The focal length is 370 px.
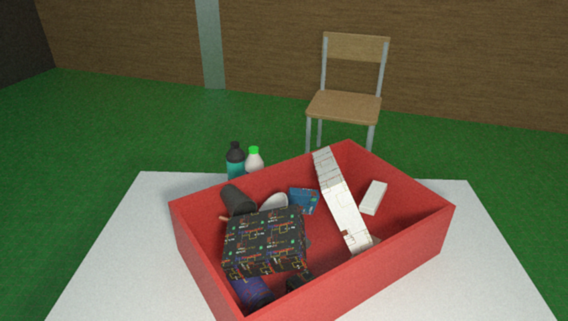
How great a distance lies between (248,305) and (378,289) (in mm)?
318

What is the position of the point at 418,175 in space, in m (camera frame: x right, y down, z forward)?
(0.913, 0.102, 2.484)

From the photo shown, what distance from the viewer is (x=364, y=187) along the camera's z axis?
1179mm

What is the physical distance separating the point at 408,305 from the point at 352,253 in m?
0.181

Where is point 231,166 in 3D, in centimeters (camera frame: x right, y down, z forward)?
(-17.6, 2.1, 122.0)

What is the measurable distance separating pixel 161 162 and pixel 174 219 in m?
1.805

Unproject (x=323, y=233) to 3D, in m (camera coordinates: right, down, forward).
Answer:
(0.116, 0.211, 1.061)

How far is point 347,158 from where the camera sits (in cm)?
120.8

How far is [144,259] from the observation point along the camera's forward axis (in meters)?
0.976

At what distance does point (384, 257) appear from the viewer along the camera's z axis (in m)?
0.820

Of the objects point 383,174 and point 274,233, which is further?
point 383,174

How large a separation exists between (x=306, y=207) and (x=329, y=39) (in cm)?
159.4

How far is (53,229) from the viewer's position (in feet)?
6.631

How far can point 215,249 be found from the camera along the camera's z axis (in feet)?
3.299

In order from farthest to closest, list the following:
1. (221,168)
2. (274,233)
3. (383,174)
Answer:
(221,168), (383,174), (274,233)

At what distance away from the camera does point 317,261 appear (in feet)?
3.191

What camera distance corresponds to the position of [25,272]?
1774 mm

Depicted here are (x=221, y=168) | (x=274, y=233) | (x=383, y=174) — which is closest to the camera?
(x=274, y=233)

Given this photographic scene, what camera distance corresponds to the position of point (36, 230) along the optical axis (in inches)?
79.36

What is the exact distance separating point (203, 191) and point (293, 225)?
27.8 centimetres

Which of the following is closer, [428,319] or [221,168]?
[428,319]

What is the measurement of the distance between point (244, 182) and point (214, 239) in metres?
0.188

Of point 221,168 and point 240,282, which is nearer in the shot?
point 240,282
